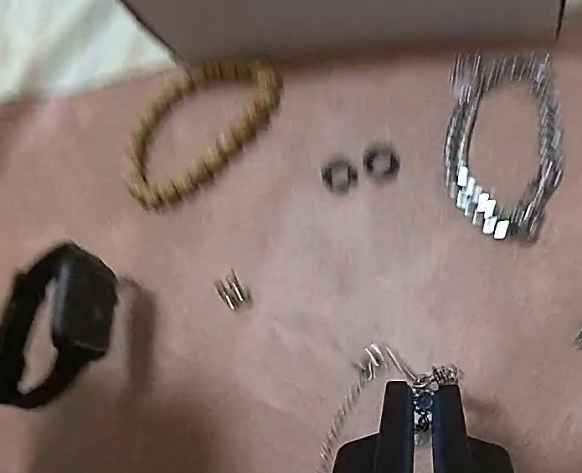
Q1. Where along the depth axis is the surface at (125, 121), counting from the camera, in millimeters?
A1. 270 millimeters

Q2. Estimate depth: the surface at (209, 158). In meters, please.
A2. 0.235 meters

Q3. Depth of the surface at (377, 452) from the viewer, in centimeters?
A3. 8.9 centimeters

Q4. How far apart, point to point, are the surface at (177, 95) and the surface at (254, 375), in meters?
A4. 0.149 meters

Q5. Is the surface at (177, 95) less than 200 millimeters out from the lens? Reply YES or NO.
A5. NO

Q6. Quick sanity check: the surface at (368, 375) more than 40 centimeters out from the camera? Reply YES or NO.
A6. NO

